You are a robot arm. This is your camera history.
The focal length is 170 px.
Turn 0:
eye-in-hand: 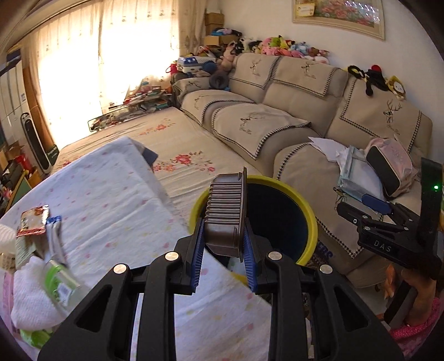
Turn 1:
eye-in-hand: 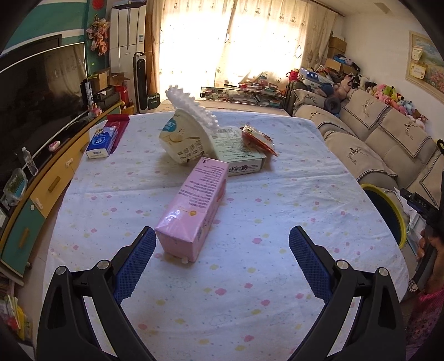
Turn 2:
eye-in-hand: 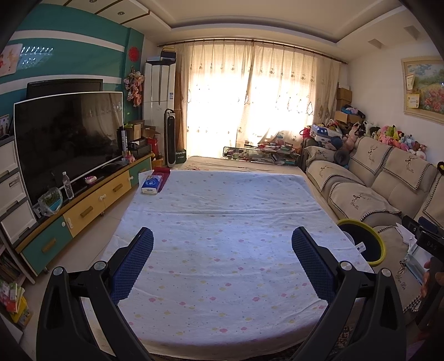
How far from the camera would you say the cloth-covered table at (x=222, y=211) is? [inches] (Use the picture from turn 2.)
18.0 in from the camera.

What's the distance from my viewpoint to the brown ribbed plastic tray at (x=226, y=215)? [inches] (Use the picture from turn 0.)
Somewhere near 4.5 in.

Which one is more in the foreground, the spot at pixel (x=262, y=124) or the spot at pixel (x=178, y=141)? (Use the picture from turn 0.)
It's the spot at pixel (x=262, y=124).

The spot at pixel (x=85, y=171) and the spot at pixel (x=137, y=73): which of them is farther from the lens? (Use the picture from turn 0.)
The spot at pixel (x=137, y=73), I'd say.

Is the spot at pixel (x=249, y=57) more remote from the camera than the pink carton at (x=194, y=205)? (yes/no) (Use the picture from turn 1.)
Yes

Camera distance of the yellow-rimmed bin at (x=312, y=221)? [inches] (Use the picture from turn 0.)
The depth is 11.2 in.

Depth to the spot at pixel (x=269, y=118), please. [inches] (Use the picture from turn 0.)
The spot at pixel (x=269, y=118) sits about 42.3 in away.

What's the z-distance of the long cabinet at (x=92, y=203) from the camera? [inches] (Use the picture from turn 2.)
I'd say 48.1 in.

